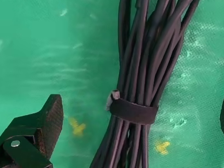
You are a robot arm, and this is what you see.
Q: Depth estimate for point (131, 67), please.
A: approximately 13.7 cm
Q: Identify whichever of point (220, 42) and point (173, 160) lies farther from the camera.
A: point (173, 160)
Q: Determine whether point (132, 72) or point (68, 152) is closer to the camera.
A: point (132, 72)
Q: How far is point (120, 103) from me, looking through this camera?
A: approximately 13.9 cm
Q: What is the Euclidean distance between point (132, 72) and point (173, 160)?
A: approximately 8.3 cm
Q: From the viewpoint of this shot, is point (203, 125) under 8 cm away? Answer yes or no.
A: no
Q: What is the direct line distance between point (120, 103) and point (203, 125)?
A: approximately 6.9 cm
